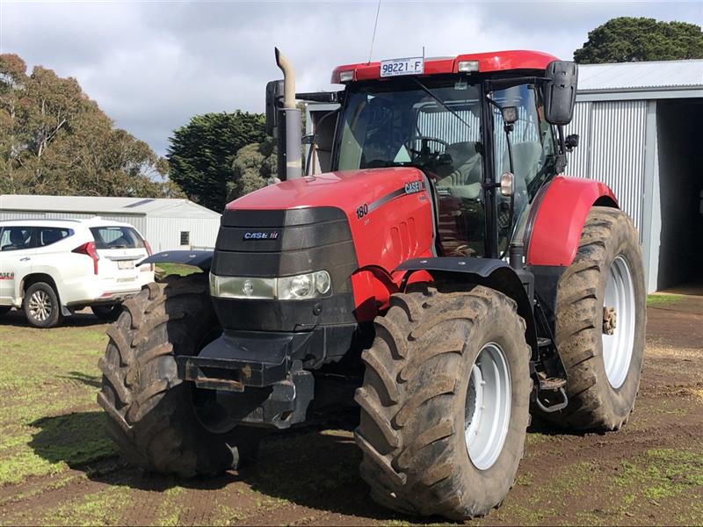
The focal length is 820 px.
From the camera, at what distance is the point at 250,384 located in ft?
13.7

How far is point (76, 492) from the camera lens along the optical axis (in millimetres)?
4797

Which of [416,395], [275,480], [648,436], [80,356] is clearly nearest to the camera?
[416,395]

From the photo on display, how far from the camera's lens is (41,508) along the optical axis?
4.52 m

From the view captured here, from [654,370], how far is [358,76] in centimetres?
513

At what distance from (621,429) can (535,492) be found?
5.89 feet

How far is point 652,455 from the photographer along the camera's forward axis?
5.61 m

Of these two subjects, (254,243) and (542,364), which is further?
(542,364)

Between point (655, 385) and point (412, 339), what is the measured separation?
15.8 ft

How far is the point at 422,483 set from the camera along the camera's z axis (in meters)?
4.02

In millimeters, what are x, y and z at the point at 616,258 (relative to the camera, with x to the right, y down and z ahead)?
(2151, -39, 6695)

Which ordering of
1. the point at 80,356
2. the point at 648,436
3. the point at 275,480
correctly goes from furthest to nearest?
the point at 80,356 > the point at 648,436 > the point at 275,480

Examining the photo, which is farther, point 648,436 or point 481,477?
point 648,436

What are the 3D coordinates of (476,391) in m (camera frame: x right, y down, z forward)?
(0.72, 0.74, 4.74)

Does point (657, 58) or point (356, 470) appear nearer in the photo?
point (356, 470)

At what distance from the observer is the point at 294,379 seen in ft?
14.3

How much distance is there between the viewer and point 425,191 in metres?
5.36

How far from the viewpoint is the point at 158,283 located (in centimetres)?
529

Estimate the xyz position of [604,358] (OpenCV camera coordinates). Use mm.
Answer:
(2026, 765, 6613)

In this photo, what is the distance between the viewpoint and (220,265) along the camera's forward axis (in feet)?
15.0

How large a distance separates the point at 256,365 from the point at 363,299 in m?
0.84

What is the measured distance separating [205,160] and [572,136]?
160 feet

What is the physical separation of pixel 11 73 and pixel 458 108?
5083cm
